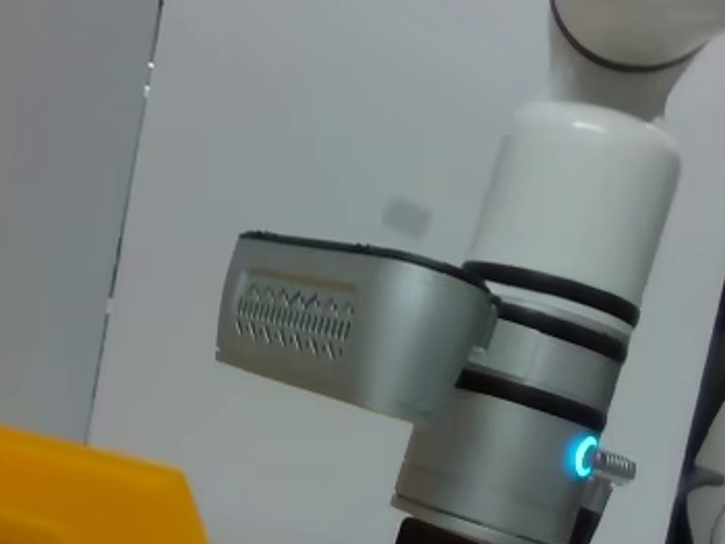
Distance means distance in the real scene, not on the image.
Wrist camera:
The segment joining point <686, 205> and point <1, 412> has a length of 17.7 in.
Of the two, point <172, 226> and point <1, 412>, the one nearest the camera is point <1, 412>.
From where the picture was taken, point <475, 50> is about 33.4 in away.
